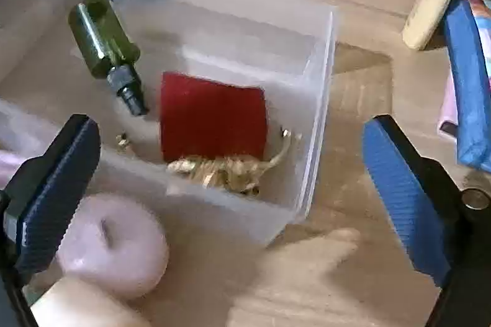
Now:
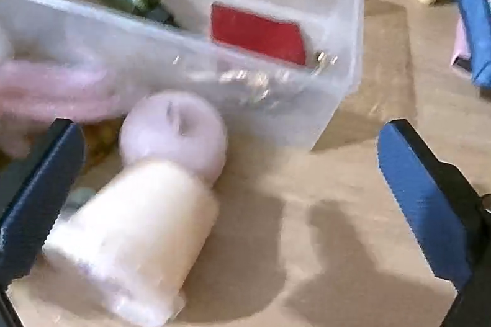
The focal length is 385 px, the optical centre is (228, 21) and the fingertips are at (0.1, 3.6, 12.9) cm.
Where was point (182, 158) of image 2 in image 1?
[112, 278]
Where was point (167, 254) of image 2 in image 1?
out of view
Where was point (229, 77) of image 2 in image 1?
[176, 167]
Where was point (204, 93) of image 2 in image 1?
[146, 191]
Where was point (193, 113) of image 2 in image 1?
[129, 222]
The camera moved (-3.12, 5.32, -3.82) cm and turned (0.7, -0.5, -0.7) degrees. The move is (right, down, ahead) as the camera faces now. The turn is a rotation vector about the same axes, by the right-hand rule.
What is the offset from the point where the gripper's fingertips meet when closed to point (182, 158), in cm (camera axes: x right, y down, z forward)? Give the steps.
In image 1: (112, 278)
Lens distortion: too large to triangulate
Estimated depth: about 18.8 cm
Right of the camera: about -2.4 cm
Down from the camera: about 7.1 cm
Offset = (right, down, depth) - fingertips = (-2.4, 7.1, 18.8) - (0.1, 3.6, 12.9) = (-2.5, 3.5, 5.9) cm
If I closed now, would that point be between the fingertips? no
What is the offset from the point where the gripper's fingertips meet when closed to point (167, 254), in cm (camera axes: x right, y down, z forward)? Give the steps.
In image 1: out of view, so can't triangulate
Estimated depth: about 13.2 cm
Right of the camera: about -2.4 cm
Down from the camera: about 9.4 cm
Offset = (right, down, depth) - fingertips = (-2.4, 9.4, 13.2) - (0.1, 3.6, 12.9) = (-2.5, 5.8, 0.3) cm
If I closed now, would that point be between the fingertips? no
